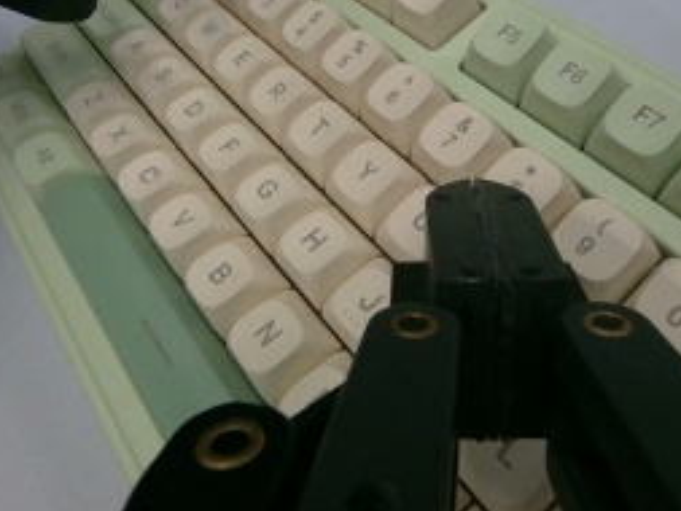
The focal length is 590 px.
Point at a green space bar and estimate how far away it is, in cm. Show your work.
Pixel: (187, 377)
Opposite edges: (102, 325), (175, 279)
Size in the image = √((175 − 102)² + (325 − 279)²) = 86 px
Physical size ≈ 1.8 cm
Distance = focal length × physical size / size in the image = 590 × 1.8 / 86 = 12.3 cm
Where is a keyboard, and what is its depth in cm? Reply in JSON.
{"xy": [219, 133], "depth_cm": 14.7}
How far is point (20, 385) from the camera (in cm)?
15.1
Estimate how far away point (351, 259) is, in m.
0.121
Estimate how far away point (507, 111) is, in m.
0.135
